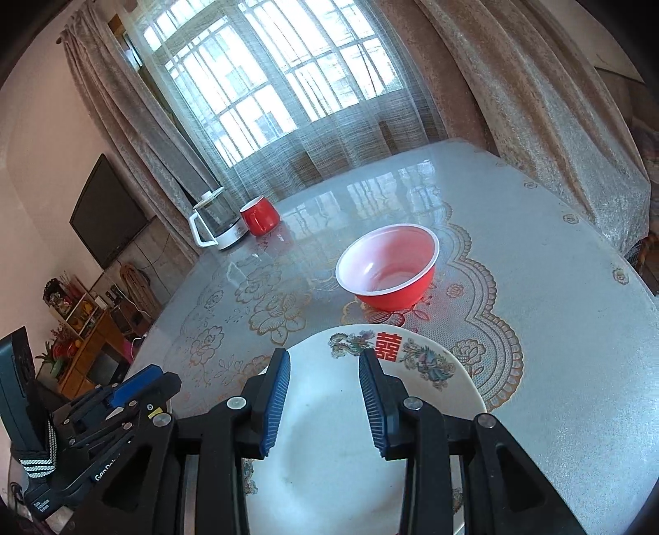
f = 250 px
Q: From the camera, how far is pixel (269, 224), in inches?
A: That's 25.2 inches.
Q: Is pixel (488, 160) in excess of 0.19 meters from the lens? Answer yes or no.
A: Yes.
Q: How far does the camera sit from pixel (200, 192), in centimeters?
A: Somewhere near 103.0 centimeters.
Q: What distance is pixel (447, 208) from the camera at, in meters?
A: Maybe 0.366 meters.
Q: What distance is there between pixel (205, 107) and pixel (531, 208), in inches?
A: roughly 60.6 inches
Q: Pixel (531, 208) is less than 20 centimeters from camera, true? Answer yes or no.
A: No.
